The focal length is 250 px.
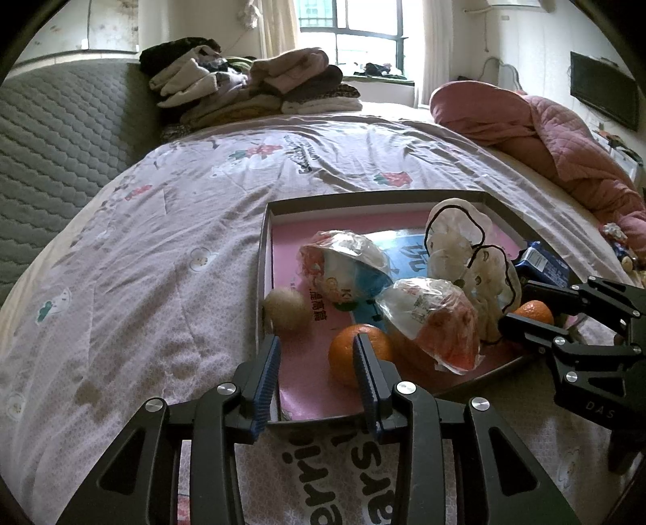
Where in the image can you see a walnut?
(288, 310)

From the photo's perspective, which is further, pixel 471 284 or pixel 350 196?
pixel 350 196

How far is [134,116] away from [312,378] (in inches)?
46.85

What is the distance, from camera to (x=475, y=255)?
0.512ft

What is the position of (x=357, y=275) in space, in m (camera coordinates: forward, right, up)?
(0.162, 0.025, 0.001)

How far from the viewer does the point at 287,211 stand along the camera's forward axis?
27.1 centimetres

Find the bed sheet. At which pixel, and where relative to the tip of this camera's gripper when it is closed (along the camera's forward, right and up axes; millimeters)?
[162, 249], offset (119, -183, 66)

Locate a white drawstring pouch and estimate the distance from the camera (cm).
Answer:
(464, 249), 15.8 cm

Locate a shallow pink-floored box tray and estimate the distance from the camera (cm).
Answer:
(265, 249), 21.5 cm

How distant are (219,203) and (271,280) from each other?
17.9 cm

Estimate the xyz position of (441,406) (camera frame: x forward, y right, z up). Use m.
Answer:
(0.070, 0.042, -0.044)

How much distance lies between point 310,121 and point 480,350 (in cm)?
76.0

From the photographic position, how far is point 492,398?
122 millimetres

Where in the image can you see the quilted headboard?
[59, 133]

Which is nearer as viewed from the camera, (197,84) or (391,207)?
(391,207)

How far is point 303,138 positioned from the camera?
0.528 m

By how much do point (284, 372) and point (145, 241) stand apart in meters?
0.259

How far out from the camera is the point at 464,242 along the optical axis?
15.9 centimetres

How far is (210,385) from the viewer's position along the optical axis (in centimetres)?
14.6

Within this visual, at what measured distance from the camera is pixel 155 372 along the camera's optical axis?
14.8cm

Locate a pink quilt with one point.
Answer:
(544,141)

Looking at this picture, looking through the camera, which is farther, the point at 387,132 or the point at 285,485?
the point at 387,132

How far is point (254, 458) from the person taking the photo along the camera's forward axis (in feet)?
0.368
